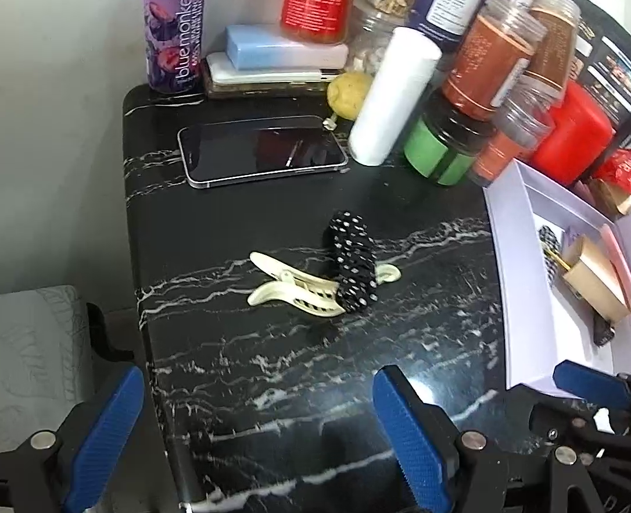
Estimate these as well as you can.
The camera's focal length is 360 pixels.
<question>Tell me the distance from the viewpoint to the point at 372,182. (Unit: cm)</question>
<answer>I'd estimate 32.7 cm.</answer>
<question>Please report the distance between the lens and the point at 183,317. (Unit: cm)</question>
<answer>I'd say 21.9 cm.</answer>
<question>Tell me how far into the scene the point at 389,385 sits, measured from the camera. (Unit: cm)</question>
<answer>Depth: 10.5 cm.</answer>
<question>Between the point at 43,132 and the point at 65,68, which is at greater depth?</question>
<answer>It's the point at 43,132.</answer>
<question>Which one is less deep in the scene, the point at 50,339 or the point at 121,82?</question>
<answer>The point at 121,82 is in front.</answer>
